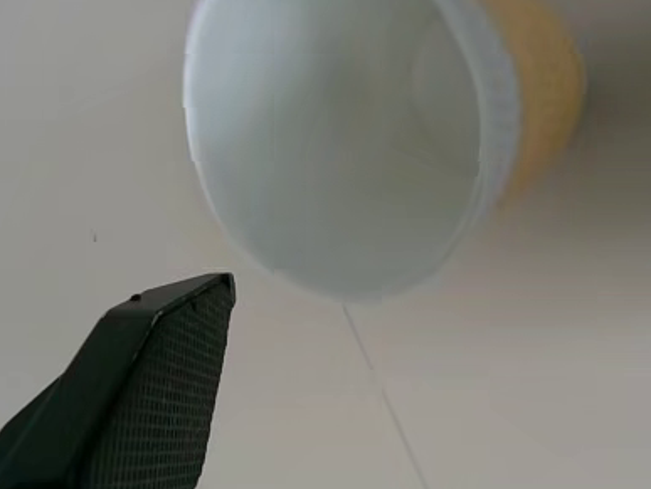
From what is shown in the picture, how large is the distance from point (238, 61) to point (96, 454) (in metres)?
0.103

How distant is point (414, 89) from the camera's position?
0.192 metres

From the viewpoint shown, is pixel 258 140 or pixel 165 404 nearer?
pixel 165 404

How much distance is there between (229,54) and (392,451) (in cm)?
19.4

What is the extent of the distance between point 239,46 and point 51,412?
101 mm

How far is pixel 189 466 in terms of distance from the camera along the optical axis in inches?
3.38

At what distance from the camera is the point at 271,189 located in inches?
5.89

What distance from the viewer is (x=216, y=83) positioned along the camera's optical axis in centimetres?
14.6

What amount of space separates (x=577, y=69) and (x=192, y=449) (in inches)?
5.77

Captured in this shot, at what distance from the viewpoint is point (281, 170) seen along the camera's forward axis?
0.153 metres

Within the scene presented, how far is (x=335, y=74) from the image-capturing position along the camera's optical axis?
0.165 m

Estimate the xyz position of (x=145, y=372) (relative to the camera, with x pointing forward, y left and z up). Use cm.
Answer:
(7.2, 1.9, -1.3)

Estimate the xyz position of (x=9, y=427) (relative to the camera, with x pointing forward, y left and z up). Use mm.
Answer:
(65, 30, -17)

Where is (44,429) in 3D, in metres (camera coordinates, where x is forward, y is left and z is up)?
(0.064, 0.026, -0.017)

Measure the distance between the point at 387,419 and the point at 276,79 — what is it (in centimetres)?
16.9

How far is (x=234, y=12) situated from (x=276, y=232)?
1.88 inches

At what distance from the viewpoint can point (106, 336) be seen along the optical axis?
7.4 centimetres

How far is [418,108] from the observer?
0.635 feet

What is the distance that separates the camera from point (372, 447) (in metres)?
0.288
